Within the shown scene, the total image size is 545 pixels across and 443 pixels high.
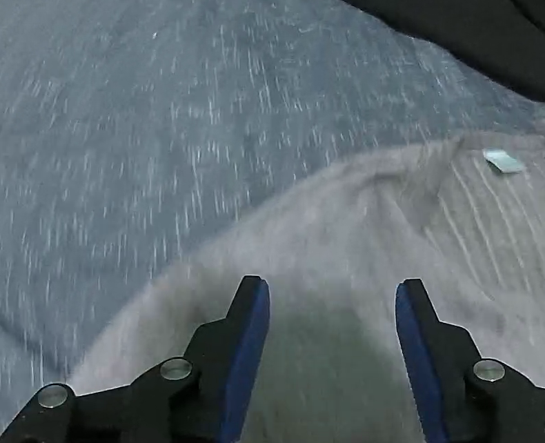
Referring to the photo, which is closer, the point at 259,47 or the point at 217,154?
the point at 217,154

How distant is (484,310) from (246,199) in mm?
150

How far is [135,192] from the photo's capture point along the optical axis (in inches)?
8.99

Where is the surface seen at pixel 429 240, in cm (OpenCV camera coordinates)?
(9.0, 1.2, 23.4)

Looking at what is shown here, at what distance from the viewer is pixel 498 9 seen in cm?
33.6

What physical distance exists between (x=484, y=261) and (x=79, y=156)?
0.816 ft

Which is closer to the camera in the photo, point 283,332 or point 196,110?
point 283,332

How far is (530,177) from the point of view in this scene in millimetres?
266

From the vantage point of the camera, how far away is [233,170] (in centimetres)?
24.1

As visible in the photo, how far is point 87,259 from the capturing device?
20.9 cm

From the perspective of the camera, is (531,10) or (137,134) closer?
(137,134)

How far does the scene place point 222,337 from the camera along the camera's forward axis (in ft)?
0.309

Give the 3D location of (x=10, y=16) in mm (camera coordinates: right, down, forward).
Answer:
(-225, -159, 274)

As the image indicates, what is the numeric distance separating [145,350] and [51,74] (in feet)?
0.657

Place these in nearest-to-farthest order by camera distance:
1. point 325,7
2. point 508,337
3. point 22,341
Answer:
point 22,341 → point 508,337 → point 325,7

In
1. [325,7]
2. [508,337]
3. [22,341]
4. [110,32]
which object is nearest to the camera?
[22,341]

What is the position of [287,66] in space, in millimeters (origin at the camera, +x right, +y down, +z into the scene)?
(9, -107, 281)

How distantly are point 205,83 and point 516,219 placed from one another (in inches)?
8.81

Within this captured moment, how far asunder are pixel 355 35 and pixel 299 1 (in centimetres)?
5.7

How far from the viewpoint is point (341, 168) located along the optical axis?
233 millimetres

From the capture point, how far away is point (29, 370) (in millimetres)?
180

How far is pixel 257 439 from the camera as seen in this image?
168 mm

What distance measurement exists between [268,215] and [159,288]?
0.068 m
